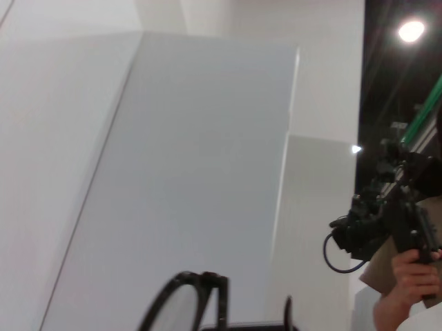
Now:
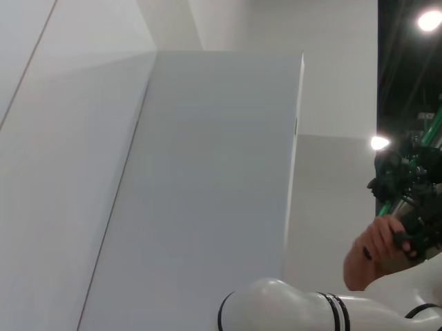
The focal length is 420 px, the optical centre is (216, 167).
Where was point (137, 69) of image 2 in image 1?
[121, 47]
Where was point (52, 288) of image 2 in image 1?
[12, 284]
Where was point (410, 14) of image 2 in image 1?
[391, 24]
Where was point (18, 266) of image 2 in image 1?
out of view
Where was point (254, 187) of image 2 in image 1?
[242, 183]
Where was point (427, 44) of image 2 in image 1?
[407, 54]
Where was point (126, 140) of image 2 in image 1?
[105, 124]
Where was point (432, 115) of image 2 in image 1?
[405, 125]
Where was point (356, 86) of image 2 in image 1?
[339, 89]
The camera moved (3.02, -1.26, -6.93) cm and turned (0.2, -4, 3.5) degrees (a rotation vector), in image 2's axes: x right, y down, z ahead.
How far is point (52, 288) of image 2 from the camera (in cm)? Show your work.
Same point in image 1: (12, 284)
Lens distortion: small
Corrected for the turn = (12, 284) rotated by (-0.2, 4, -3.5) degrees = (54, 293)
Disparity in y = 293 - 288 = 5 px, too small to triangulate
Depth by eye ≈ 71.7 cm
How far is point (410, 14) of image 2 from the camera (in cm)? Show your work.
Same point in image 1: (391, 24)
Lens distortion: small
Corrected for the turn = (391, 24) rotated by (-0.2, 4, -3.5) degrees = (417, 9)
Disparity in x = 417 - 410 = 7 px, too small to triangulate
Depth by eye ≈ 354.7 cm
